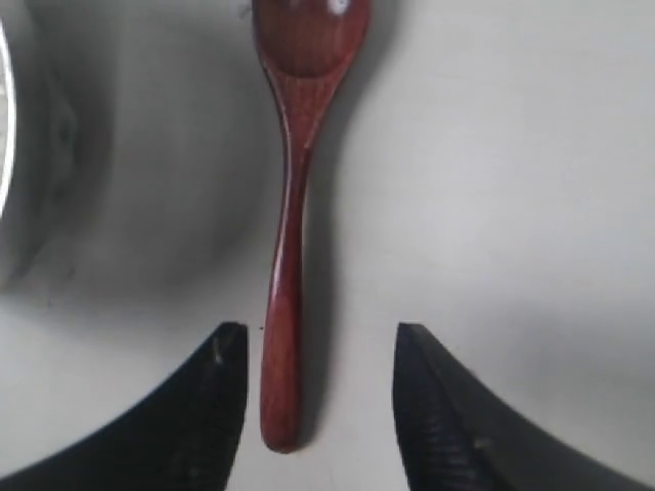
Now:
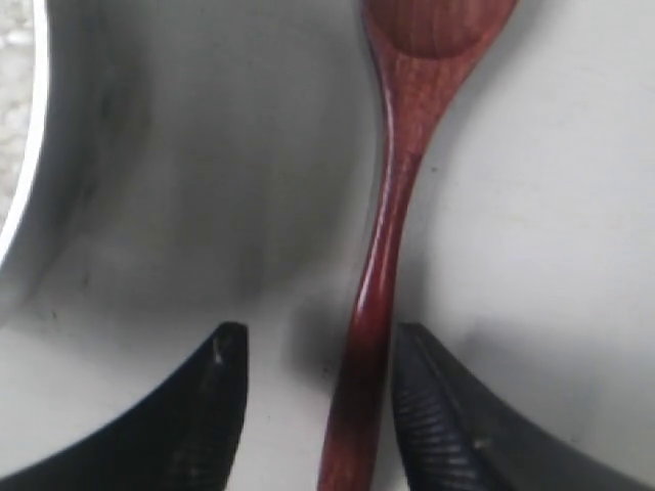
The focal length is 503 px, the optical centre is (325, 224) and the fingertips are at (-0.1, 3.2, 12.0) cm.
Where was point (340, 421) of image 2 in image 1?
[269, 365]
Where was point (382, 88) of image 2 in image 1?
[277, 101]
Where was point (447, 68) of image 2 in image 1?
[322, 83]
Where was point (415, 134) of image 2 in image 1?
[304, 134]
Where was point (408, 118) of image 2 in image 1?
[298, 122]
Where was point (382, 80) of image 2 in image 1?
[276, 95]
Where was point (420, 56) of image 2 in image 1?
[301, 77]
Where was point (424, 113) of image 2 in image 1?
[309, 118]
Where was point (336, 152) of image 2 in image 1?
[252, 154]
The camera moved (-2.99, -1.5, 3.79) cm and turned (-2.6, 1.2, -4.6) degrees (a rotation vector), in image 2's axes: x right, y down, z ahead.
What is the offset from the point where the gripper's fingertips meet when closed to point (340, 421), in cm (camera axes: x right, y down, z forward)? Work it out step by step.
Match in image 1: (269, 365)
Lens distortion: small
With the camera's turn undone = (269, 365) rotated by (2.6, -1.2, 4.6) degrees = (249, 336)
Parallax in x = 249 - 340 = -91 px
Pixels from centre = 249 - 325 = -76 px
Depth = (focal length * move right - pixels from centre * move ahead) / parallax = (503 * (-2.99) - (-76) * 3.79) / (-91) = (-1503.97 - (-288.04)) / (-91) = -1215.93 / (-91) = 13.4 cm
Right of the camera = (x - centre x) * depth / focal length = (340 - 325) * 13.4 / 503 = 0.4 cm
Down from the camera = (y - centre y) * depth / focal length = (421 - 224) * 13.4 / 503 = 5.2 cm
Offset = (right, down, depth) - fingertips = (0.4, 5.2, 13.4) - (-0.1, 3.2, 12.0) = (0.5, 2.0, 1.4) cm
Between the fingers? no
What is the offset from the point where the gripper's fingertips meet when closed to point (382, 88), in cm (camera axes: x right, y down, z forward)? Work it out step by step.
Match in image 1: (277, 101)
Lens distortion: small
With the camera's turn undone = (277, 101) rotated by (2.6, -1.2, 4.6) degrees = (277, 72)
Parallax in x = 277 - 382 = -105 px
Pixels from centre = 277 - 325 = -48 px
Depth = (focal length * move right - pixels from centre * move ahead) / parallax = (503 * (-2.99) - (-48) * 3.79) / (-105) = (-1503.97 - (-181.92)) / (-105) = -1322.05 / (-105) = 12.6 cm
Right of the camera = (x - centre x) * depth / focal length = (382 - 325) * 12.6 / 503 = 1.4 cm
Down from the camera = (y - centre y) * depth / focal length = (88 - 224) * 12.6 / 503 = -3.4 cm
Offset = (right, down, depth) - fingertips = (1.4, -3.4, 12.6) - (-0.1, 3.2, 12.0) = (1.5, -6.6, 0.6) cm
Between the fingers? no
